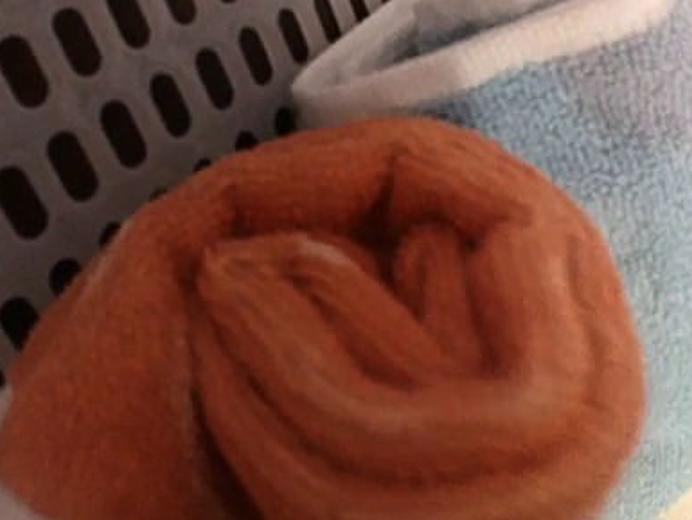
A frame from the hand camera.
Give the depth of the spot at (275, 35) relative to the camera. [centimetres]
10.3 cm, roughly.
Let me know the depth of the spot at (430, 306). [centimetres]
Around 6.2 cm.
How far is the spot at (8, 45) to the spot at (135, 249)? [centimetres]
I get 3.8 cm.
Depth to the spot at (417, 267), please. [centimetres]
Depth: 6.5 cm.
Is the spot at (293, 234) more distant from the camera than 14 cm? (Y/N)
N
